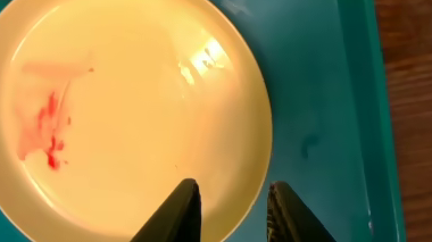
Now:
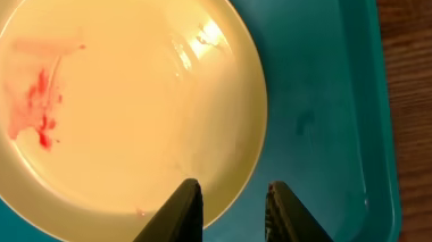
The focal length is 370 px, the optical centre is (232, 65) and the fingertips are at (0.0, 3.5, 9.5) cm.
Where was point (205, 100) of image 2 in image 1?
[210, 122]
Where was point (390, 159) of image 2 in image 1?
[394, 181]
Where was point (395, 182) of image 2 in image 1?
[398, 201]
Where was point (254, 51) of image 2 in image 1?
[258, 74]
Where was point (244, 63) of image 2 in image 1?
[248, 86]
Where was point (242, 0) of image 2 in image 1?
[246, 25]
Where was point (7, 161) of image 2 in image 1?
[16, 182]
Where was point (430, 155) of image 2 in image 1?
out of view
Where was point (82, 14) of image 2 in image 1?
[92, 38]
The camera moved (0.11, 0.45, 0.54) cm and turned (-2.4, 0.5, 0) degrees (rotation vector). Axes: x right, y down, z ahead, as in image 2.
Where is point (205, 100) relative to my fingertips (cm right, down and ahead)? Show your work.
Match in image 1: (210, 122)
Lens distortion: small
Corrected for the turn = (210, 122) rotated by (2.4, -0.5, 0) degrees = (207, 106)
Parallax in y = 106 - 100 = 6 px, too small to triangulate
Depth by eye: about 22.1 cm
Right of the camera = (x - centre x) * depth / focal length = (205 - 232) * 22.1 / 370 = -1.6 cm
Down from the camera = (y - centre y) * depth / focal length = (100 - 65) * 22.1 / 370 = 2.1 cm
Offset = (right, down, depth) - fingertips = (-1.6, 2.1, 22.1) - (0.0, 3.5, 9.5) = (-1.6, -1.4, 12.6) cm
Is that point where the fingertips would close? no
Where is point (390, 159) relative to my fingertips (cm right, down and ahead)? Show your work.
Match in image 1: (394, 181)
Lens distortion: small
Corrected for the turn = (394, 181) rotated by (2.4, -0.5, 0) degrees = (388, 164)
Parallax in y = 164 - 159 = 5 px, too small to triangulate
Depth by eye: about 20.5 cm
Right of the camera = (x - centre x) * depth / focal length = (390 - 232) * 20.5 / 370 = 8.8 cm
Down from the camera = (y - centre y) * depth / focal length = (159 - 65) * 20.5 / 370 = 5.2 cm
Offset = (right, down, depth) - fingertips = (8.8, 5.2, 20.5) - (0.0, 3.5, 9.5) = (8.8, 1.7, 11.0) cm
Is that point where the fingertips would close? no
